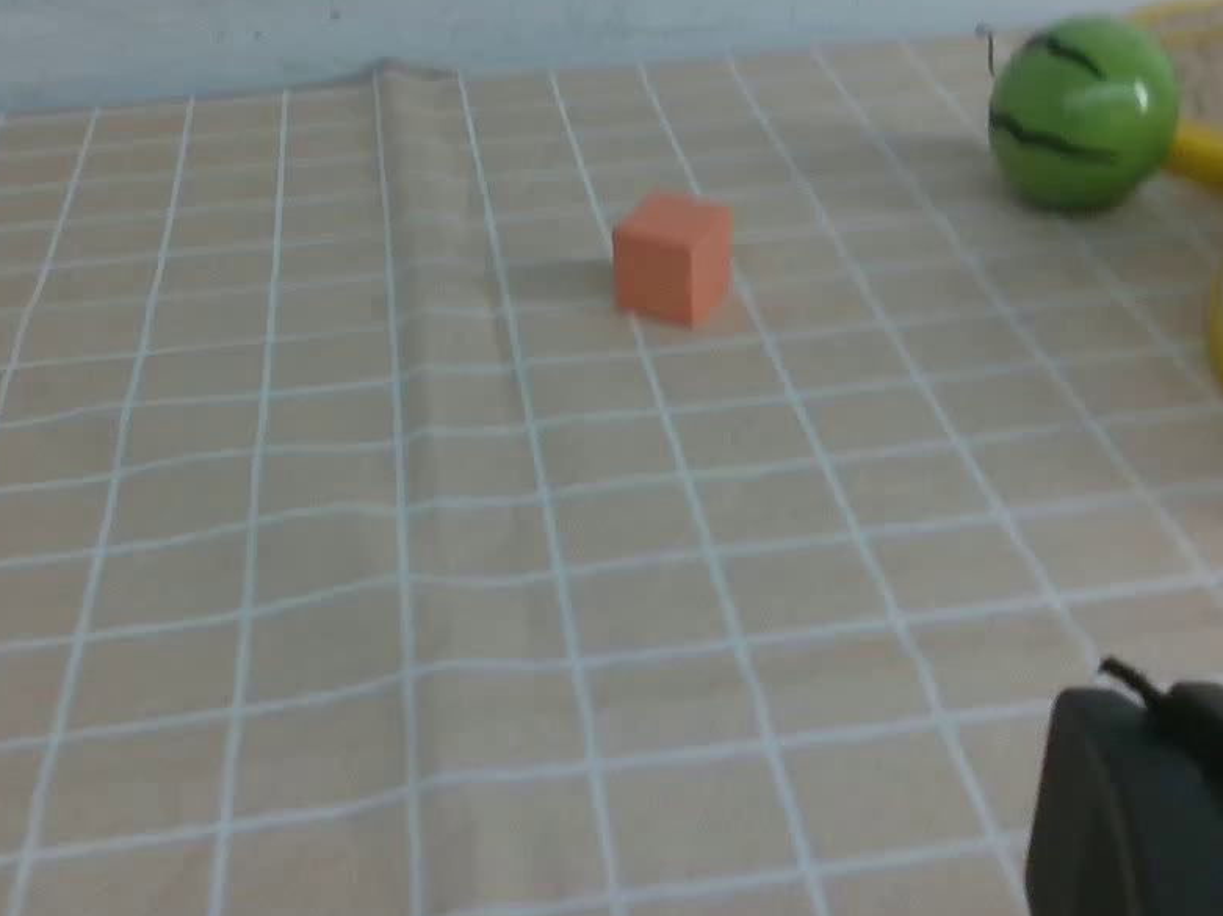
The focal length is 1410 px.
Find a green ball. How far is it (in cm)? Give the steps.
Location: (1089, 100)
Edges: (1083, 18), (1083, 212)
Size in the image = 212 − 18 = 194 px
Actual size ≈ 7.9 cm
Depth = focal length × actual size / size in the image = 1410 × 7.9 / 194 = 57.4 cm
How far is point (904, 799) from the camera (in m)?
0.362
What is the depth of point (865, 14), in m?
0.789
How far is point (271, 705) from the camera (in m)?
0.396
